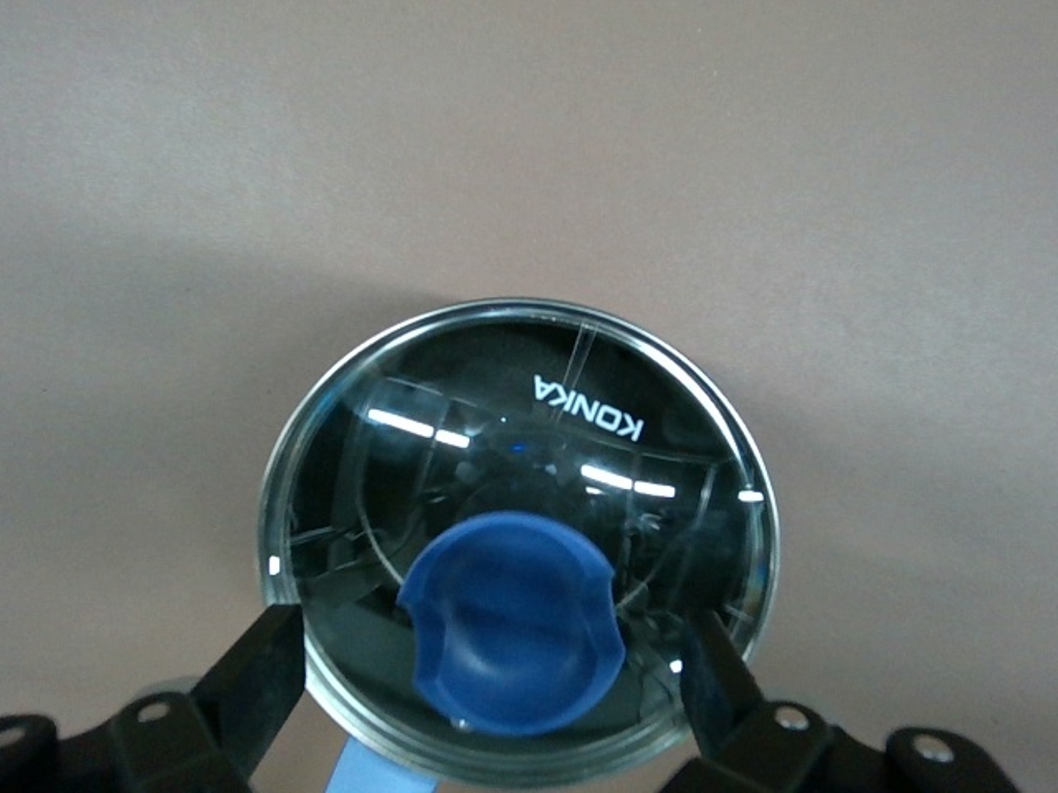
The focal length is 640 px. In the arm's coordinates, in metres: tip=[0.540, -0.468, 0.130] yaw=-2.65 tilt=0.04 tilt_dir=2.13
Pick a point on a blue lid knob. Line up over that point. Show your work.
Blue lid knob: at (514, 623)
Spot straight below the gripper: (494, 643)
Gap right in the image ≈ 0.005 m
Gap up in the image ≈ 0.005 m
Image right, in the arm's axes = (cos(yaw), sin(yaw)) = (cos(-2.65), sin(-2.65)) = (-0.882, -0.472)
Image up, in the arm's axes = (-sin(yaw), cos(yaw)) = (0.472, -0.882)
Move = gap right × image right + gap up × image up = 0.005 × (-0.882, -0.472) + 0.005 × (0.472, -0.882) = (-0.002, -0.007) m
New position = tip + move = (0.540, -0.468) + (-0.002, -0.007) = (0.538, -0.475) m
Distance to move = √((-0.002)² + (-0.007)²) = 0.007 m
Lined up already (within 0.02 m)? 0.007 < 0.02, so yes
